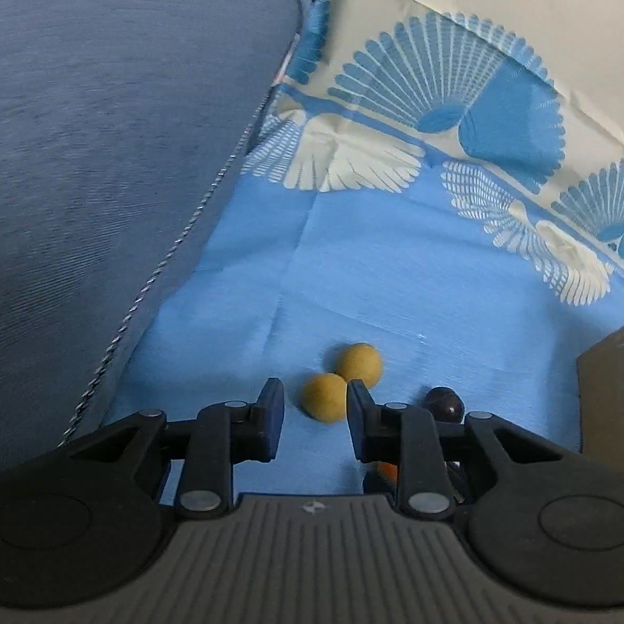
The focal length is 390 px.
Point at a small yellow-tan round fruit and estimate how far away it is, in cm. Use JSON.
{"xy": [323, 393], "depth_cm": 19.9}
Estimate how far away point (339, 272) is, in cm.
27.0
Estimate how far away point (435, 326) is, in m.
0.275
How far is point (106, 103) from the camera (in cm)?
10.6
